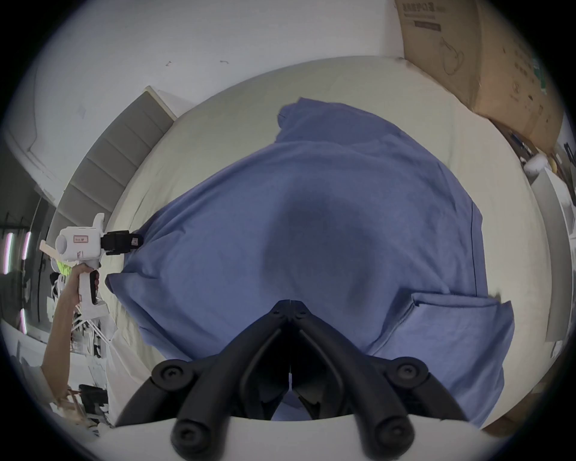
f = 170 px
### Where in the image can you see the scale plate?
I'd need a view that shows the scale plate, and this one doesn't.

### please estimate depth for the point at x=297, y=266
169mm

